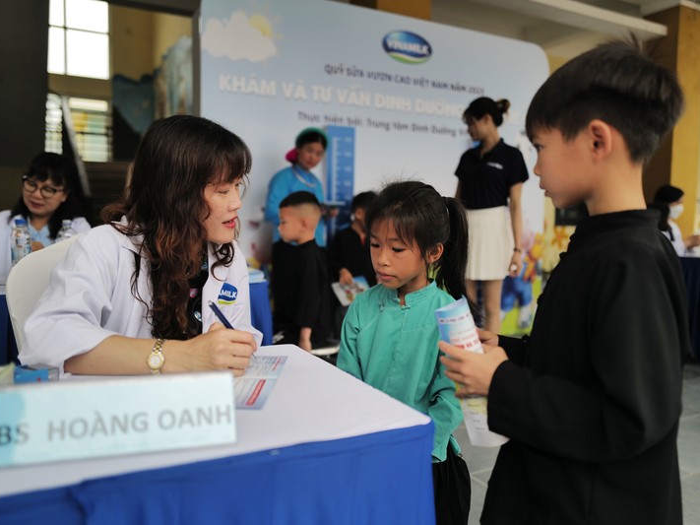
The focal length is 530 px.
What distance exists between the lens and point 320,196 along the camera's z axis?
13.8 feet

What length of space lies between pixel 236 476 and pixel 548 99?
72 cm

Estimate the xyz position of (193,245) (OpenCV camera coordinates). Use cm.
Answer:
(-37, -4, 125)

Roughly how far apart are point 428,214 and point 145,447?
97 cm

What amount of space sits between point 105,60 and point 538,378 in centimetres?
1294

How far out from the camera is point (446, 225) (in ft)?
4.85

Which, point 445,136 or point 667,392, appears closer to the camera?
point 667,392

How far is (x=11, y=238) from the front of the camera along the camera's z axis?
2633mm

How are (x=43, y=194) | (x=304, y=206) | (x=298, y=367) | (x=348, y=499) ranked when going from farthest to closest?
(x=304, y=206) → (x=43, y=194) → (x=298, y=367) → (x=348, y=499)

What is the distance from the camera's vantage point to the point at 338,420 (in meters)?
0.78

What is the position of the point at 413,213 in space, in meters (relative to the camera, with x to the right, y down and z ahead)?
(0.16, -0.13, 1.40)

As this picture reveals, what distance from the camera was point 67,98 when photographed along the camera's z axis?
10.2m

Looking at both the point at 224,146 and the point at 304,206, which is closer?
the point at 224,146

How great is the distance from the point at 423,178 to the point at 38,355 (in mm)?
4116

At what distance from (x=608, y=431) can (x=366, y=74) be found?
13.7 feet

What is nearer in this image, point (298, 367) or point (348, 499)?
point (348, 499)

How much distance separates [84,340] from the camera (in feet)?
3.14

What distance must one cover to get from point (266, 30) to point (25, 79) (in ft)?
17.6

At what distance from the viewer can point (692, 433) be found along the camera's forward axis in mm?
2781

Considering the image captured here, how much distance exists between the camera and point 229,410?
0.67 m

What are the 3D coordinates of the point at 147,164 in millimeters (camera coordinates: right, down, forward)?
(-469, -225, 1223)

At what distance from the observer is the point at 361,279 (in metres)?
3.97

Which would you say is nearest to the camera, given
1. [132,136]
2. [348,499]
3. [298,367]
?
[348,499]
